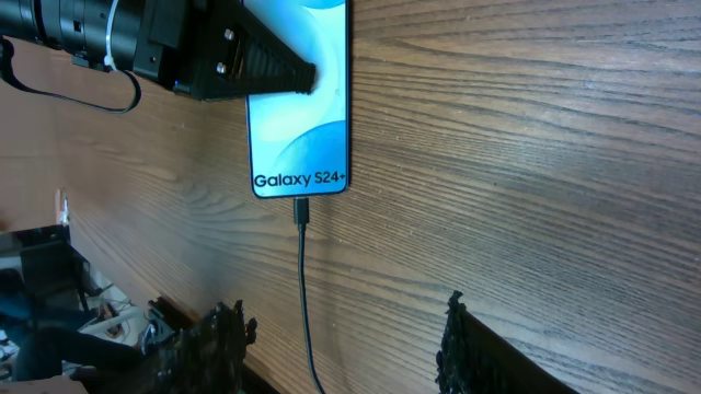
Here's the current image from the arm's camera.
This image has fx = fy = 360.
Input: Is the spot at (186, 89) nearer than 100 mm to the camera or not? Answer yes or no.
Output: No
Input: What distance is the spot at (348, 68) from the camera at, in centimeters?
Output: It's about 27.3 cm away.
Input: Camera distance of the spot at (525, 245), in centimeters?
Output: The spot at (525, 245) sits about 21.9 cm away.
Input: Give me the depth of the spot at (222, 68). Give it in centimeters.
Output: I'd estimate 22.6 cm.
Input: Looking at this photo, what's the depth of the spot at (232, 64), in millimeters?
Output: Roughly 231 mm from the viewpoint.
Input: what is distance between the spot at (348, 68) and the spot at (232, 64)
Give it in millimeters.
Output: Around 88 mm, point to point.
